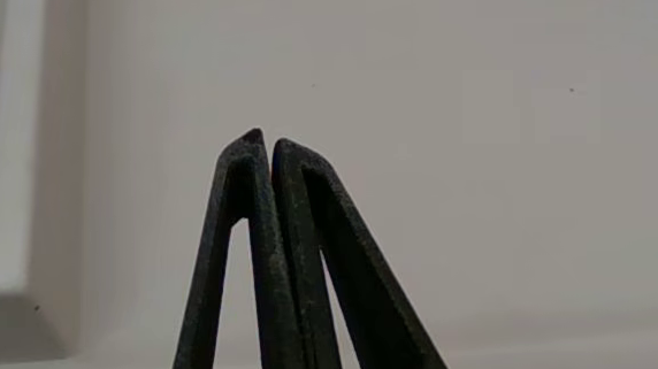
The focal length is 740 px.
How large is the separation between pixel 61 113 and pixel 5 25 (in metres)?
0.036

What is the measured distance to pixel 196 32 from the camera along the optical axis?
31.7 centimetres

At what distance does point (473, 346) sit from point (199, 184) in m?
0.113

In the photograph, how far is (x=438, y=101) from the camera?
309 mm

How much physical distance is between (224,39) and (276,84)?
1.29 inches

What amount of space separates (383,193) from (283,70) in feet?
0.227

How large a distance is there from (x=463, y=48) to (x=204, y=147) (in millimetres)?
119

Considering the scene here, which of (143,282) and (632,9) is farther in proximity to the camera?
(632,9)

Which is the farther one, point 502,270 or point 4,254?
point 502,270

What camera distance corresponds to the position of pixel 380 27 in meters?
0.326

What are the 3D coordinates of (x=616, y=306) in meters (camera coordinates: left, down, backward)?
(-0.097, 0.042, -0.270)

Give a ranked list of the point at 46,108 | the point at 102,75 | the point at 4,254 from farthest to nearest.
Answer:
the point at 102,75 → the point at 46,108 → the point at 4,254

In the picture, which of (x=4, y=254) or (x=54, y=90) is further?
(x=54, y=90)

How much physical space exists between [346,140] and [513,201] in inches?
2.61

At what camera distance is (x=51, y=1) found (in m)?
0.262

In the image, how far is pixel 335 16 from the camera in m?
0.327

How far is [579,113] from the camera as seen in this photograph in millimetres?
312

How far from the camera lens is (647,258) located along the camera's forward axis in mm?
281

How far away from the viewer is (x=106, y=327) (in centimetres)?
24.6

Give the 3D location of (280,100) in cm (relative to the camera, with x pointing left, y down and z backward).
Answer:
(2.1, -3.4, -30.3)

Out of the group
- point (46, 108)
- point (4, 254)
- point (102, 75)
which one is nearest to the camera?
point (4, 254)

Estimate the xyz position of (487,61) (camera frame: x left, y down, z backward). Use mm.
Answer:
(-64, -51, -322)

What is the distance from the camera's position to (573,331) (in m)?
0.264
